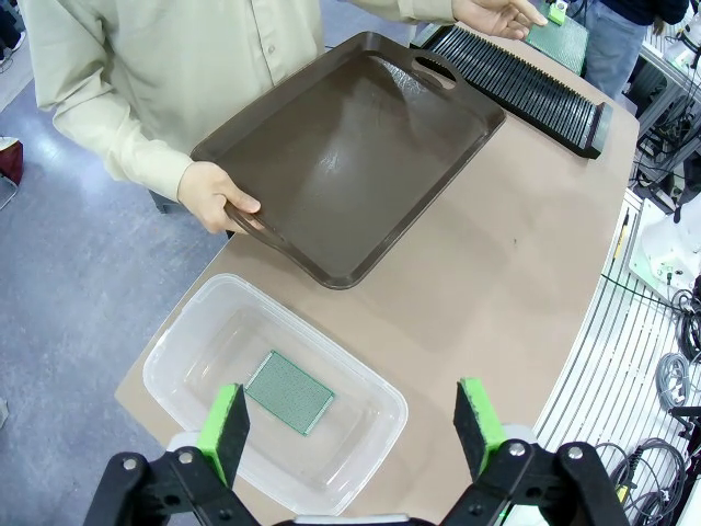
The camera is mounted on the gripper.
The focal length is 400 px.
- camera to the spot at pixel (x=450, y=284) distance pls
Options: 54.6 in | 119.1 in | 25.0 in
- 25.0 in
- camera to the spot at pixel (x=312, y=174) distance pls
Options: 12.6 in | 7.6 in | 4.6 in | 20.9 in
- 20.9 in
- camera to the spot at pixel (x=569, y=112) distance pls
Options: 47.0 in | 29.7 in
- 29.7 in
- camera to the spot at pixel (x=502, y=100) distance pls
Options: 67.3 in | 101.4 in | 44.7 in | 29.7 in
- 29.7 in
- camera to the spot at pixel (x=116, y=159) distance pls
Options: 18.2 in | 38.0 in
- 18.2 in
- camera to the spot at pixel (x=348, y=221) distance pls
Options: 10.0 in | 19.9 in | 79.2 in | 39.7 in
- 19.9 in
